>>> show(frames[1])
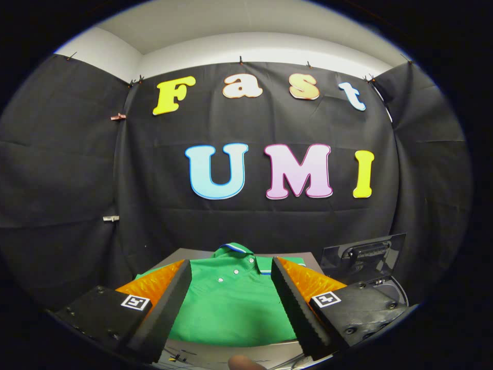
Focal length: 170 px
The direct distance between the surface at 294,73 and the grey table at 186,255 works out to 127.1 cm.
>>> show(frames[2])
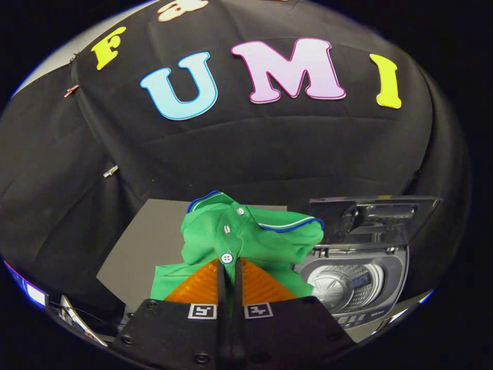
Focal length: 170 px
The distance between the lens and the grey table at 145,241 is 31.9 cm.
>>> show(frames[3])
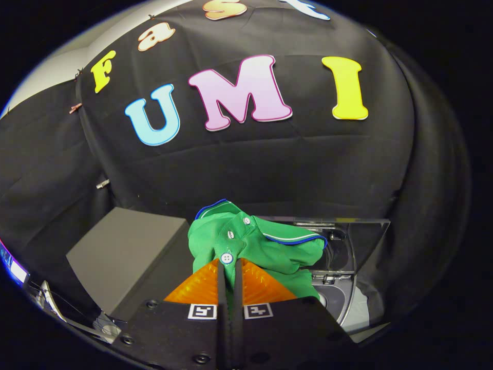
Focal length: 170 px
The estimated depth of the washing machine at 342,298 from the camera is 26.1 cm.
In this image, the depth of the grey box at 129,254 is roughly 27.2 cm.
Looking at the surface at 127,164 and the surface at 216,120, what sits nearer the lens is the surface at 216,120.
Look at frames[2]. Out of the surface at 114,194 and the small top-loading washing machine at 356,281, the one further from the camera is the surface at 114,194.
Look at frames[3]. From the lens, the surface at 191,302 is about 6.8 cm away.
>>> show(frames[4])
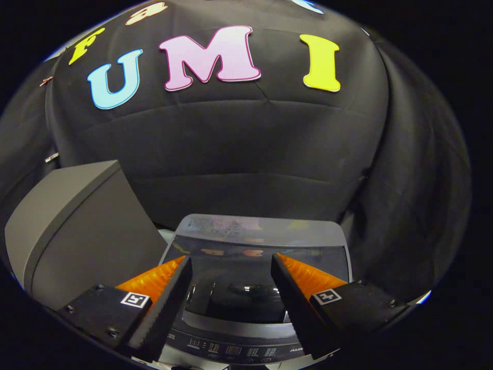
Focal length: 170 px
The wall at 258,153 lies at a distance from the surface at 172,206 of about 57.9 cm.
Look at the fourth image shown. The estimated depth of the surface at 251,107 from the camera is 57.0 cm.
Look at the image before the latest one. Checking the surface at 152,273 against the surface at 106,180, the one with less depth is the surface at 152,273.
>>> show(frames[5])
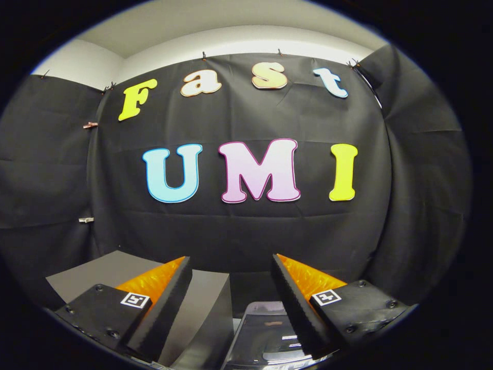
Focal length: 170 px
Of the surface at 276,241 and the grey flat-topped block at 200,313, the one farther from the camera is the surface at 276,241.
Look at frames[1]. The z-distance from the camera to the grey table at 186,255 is 41.9 cm.
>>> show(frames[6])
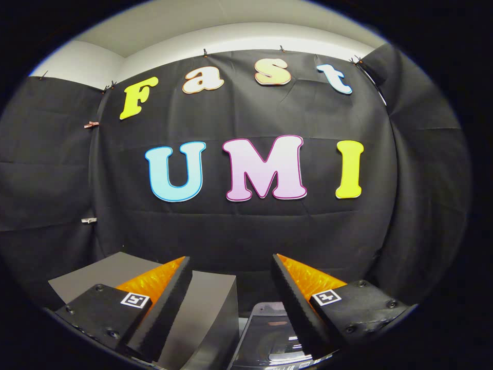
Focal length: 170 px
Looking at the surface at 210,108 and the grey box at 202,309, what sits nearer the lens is the grey box at 202,309.
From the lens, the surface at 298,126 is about 73.4 cm away.
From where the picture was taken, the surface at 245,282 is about 77.8 cm away.
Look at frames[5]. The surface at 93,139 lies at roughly 74.9 cm from the camera.
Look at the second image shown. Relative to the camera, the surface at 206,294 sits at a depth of 7.8 cm.
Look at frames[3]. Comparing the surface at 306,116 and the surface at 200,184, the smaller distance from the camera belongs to the surface at 306,116.
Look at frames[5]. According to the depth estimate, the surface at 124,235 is 79.2 cm from the camera.
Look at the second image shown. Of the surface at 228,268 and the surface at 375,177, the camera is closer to the surface at 228,268.
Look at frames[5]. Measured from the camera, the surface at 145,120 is 76.8 cm away.
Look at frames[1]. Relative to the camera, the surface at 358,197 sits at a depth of 86.8 cm.
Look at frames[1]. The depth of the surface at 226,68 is 84.7 cm.
